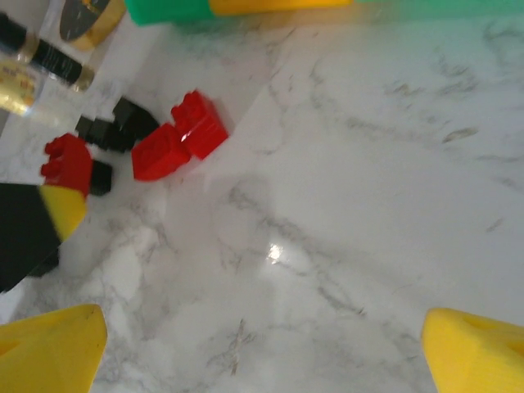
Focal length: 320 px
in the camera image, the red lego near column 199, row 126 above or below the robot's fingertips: above
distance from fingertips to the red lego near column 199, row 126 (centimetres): 18.9
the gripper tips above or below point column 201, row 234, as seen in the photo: below
